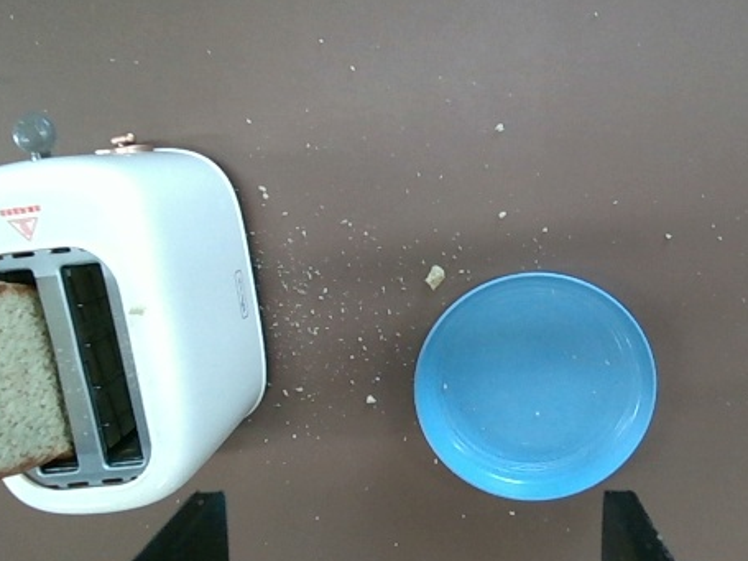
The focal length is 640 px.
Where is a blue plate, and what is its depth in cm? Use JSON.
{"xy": [535, 370], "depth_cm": 53.9}
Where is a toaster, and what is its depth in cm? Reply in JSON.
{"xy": [129, 239], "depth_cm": 36.7}
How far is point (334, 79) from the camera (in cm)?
50.3
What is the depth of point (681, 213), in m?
0.518
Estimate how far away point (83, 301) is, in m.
0.396
